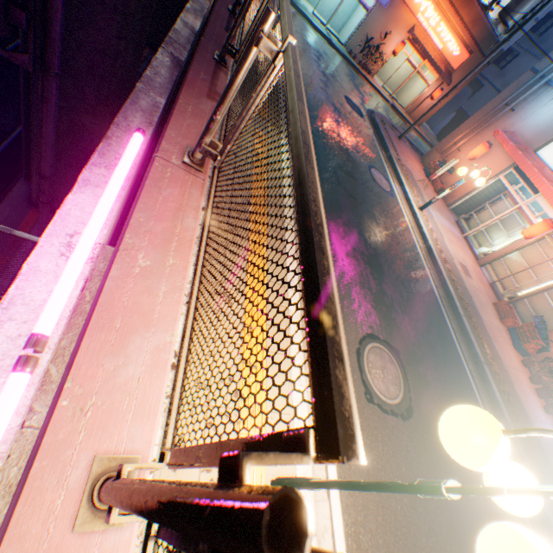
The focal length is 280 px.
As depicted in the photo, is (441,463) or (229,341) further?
(441,463)

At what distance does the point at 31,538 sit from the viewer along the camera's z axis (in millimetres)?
1046

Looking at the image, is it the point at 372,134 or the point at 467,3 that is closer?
the point at 372,134

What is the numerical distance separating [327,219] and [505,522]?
18.8 ft

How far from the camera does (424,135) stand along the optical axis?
2488cm

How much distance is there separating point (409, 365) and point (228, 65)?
614cm

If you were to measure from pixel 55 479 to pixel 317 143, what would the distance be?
893 centimetres

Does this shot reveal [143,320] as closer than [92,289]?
Yes

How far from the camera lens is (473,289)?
10.1 meters

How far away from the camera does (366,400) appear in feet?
14.1

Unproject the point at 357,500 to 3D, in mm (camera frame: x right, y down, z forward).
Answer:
(982, 2726, 3361)

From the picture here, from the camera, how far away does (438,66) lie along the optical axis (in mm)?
20750

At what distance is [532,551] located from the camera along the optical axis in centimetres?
103

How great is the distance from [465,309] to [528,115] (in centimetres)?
1104

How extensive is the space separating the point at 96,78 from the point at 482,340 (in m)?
11.6

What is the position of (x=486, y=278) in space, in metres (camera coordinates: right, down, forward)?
(9.40, 0.10, 12.35)

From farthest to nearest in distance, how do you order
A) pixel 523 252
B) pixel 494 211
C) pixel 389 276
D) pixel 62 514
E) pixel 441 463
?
pixel 494 211 > pixel 523 252 > pixel 389 276 > pixel 441 463 > pixel 62 514

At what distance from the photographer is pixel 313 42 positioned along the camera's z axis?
15.5 metres

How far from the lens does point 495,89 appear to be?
25.5m

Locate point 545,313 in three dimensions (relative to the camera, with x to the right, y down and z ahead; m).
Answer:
(11.12, 1.52, 11.42)

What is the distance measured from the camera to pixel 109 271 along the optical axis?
1.69 m

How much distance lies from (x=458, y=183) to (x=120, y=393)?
11853mm

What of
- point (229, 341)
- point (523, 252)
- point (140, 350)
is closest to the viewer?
point (140, 350)
